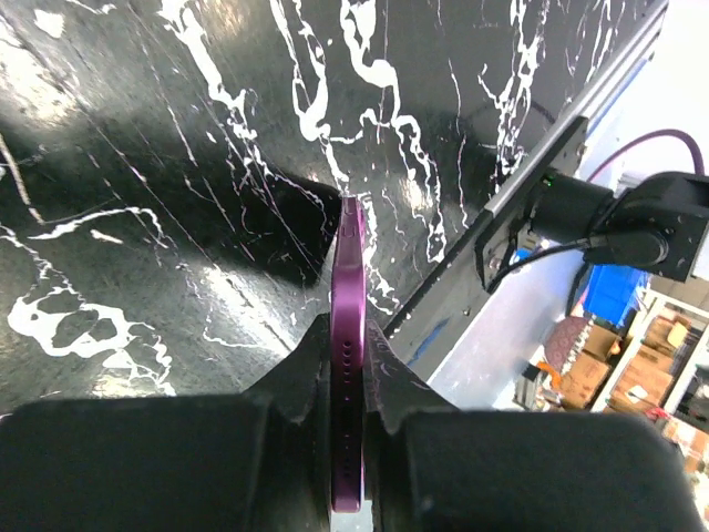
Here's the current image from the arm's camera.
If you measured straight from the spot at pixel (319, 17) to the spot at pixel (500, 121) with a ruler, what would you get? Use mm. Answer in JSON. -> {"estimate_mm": 195}
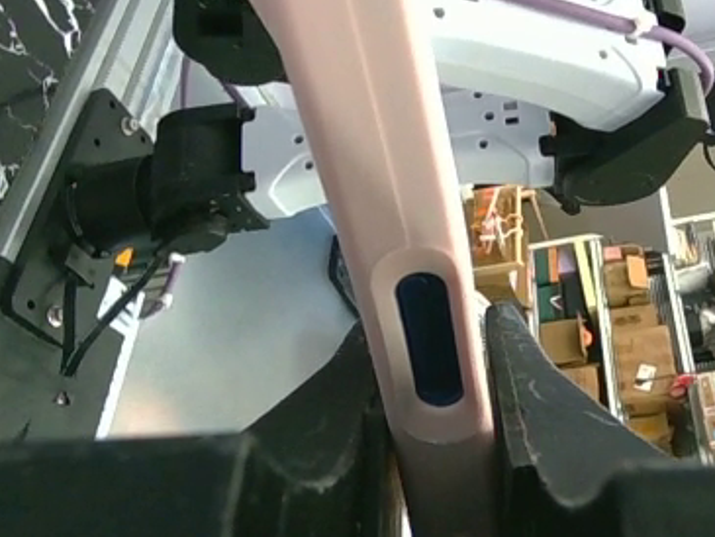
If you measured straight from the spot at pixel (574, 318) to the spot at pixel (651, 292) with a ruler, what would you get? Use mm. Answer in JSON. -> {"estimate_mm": 469}
